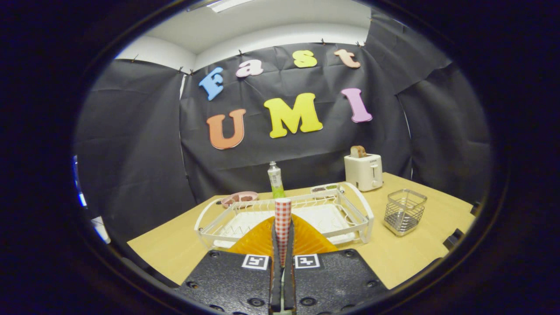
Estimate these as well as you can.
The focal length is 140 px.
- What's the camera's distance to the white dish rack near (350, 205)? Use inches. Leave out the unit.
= 13.8
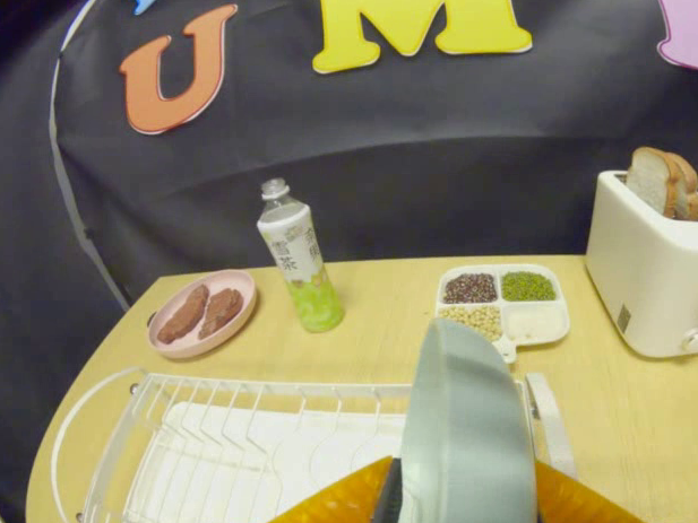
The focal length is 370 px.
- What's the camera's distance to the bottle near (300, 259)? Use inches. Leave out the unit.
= 17.3
